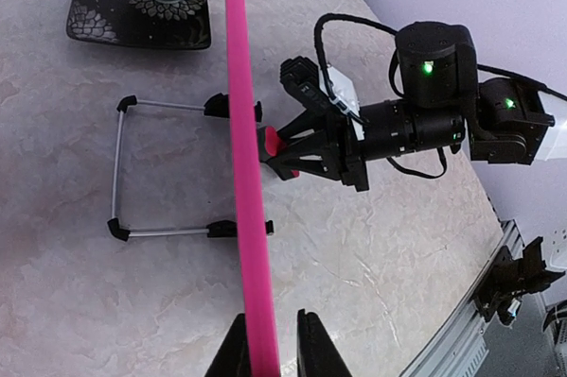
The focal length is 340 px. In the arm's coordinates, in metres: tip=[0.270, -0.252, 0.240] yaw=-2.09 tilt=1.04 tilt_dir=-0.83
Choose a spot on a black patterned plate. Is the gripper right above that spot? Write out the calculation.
Black patterned plate: at (113, 10)
Going straight down, the gripper lands at: (162, 324)
Error right in the picture ~ -0.131 m
Error up in the picture ~ 0.368 m
Picture right, in the arm's axes = (cos(yaw), sin(yaw)) = (cos(-2.09), sin(-2.09)) = (-0.496, -0.868)
Picture up, in the arm's axes = (-sin(yaw), cos(yaw)) = (0.868, -0.496)
Move = error right * picture right + error up * picture up = -0.131 * (-0.496, -0.868) + 0.368 * (0.868, -0.496) = (0.384, -0.069) m
New position = tip + move = (0.270, -0.252) + (0.384, -0.069) = (0.654, -0.321) m
Distance to move = sqrt(0.384**2 + (-0.069)**2) = 0.390 m
Lined up (within 0.02 m)? 0.390 >= 0.02, so no
